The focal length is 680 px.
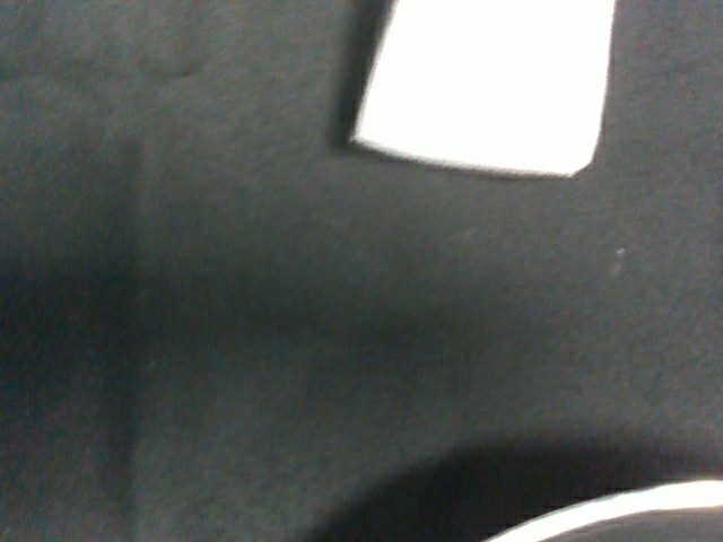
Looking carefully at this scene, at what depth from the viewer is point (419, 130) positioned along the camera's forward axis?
17.5 cm

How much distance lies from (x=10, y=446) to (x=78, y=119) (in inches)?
3.60

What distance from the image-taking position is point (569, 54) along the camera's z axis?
0.549ft

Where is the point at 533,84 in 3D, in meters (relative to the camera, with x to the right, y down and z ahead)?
(0.042, -0.046, 0.169)

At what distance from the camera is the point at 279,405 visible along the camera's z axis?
0.189 m

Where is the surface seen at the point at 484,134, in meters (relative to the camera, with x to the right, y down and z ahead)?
(0.031, -0.035, 0.174)

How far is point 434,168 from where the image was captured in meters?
0.188

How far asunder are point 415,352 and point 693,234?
8.1 centimetres

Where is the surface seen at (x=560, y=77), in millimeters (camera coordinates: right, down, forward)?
(48, -47, 168)

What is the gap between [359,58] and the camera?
0.189 meters

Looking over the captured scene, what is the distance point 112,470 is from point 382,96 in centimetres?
12.4

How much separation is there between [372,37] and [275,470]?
121 mm

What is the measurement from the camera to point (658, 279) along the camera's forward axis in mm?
187

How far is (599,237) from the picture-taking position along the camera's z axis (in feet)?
0.615

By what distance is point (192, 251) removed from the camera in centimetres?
18.9

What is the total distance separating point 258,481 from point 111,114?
0.355 feet

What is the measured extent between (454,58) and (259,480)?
122 millimetres

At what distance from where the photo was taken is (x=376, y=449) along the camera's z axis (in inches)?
7.40
